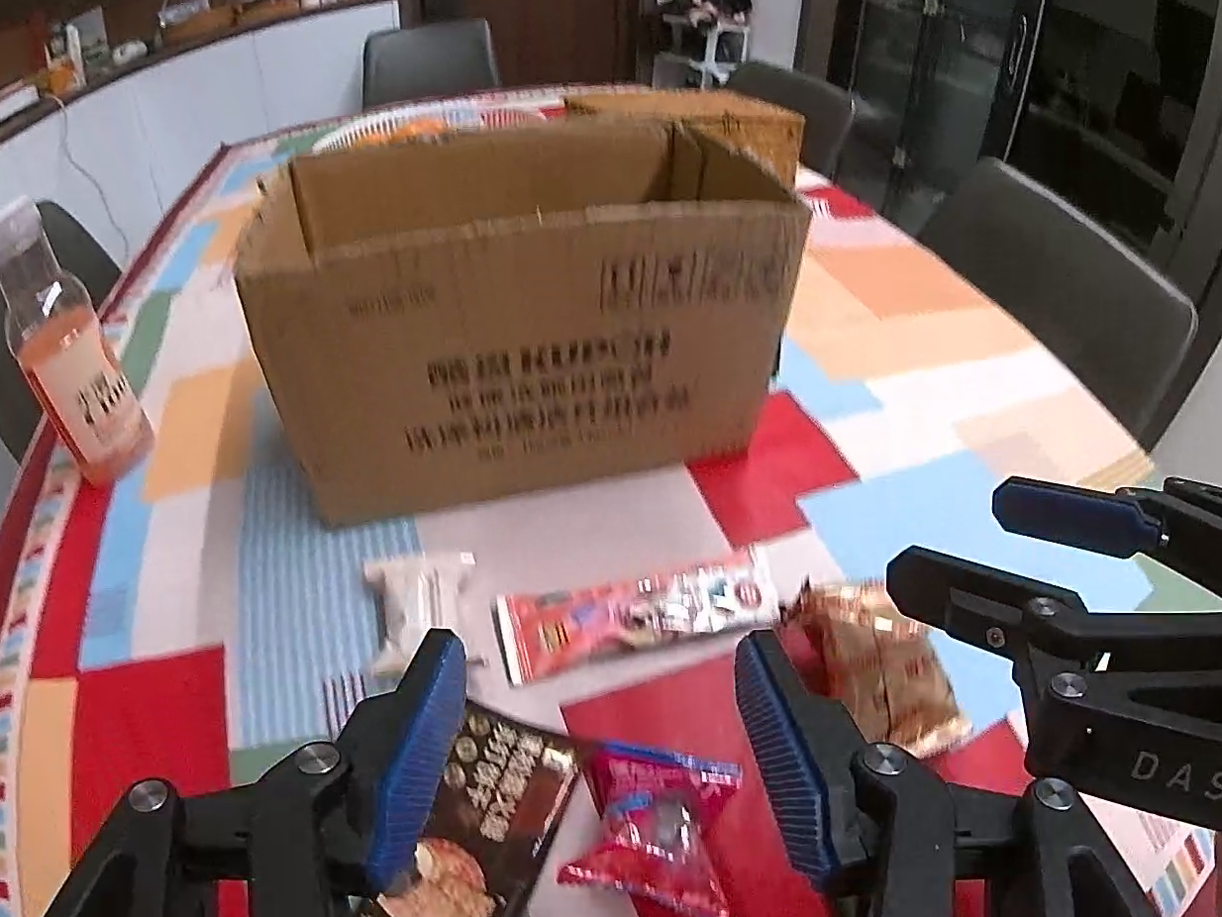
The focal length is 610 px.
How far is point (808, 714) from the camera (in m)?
0.09
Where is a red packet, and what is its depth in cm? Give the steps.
Location: (560, 630)
Edge pixels: (500, 643), (770, 578)
Apparent span = √((770 − 500)² + (643 − 578)²) = 278 px
Real span ≈ 12.6 cm
Distance = focal length × real span / apparent span = 610 × 12.6 / 278 = 27.6 cm
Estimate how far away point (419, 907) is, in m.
0.17
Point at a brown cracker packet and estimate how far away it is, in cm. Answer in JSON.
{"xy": [884, 670], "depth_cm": 21.1}
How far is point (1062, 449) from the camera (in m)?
0.36
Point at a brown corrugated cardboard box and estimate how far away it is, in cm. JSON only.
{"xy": [549, 304], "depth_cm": 22.5}
